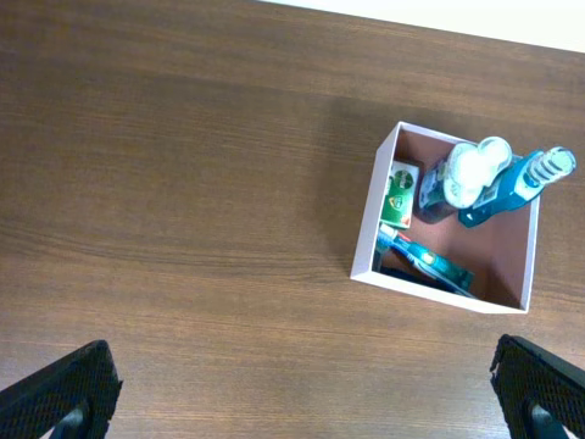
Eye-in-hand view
### Give an estimate of the distance between the spot at (395, 26) and the spot at (131, 409). (Unit: inches) Digits only.
25.8

### For this image, is the camera closer to the spot at (395, 26) or not, when compared with the spot at (418, 287)? True or false?
False

### Estimate depth: the spot at (170, 127). (Unit: inches) Digits only.
21.8

### Could you work out the distance between the spot at (410, 279) and the spot at (95, 249)? (Unit: inches) Digits only.
16.1

### Measure how far the spot at (170, 127) and the spot at (418, 287) are from each other. (Unit: inches) Digits only.
15.3

### Estimate how far from the lens the spot at (204, 268) is. (Unit: inches) Digits only.
20.1

### does the camera sit more than 30 inches from the spot at (131, 409)
True or false?
False

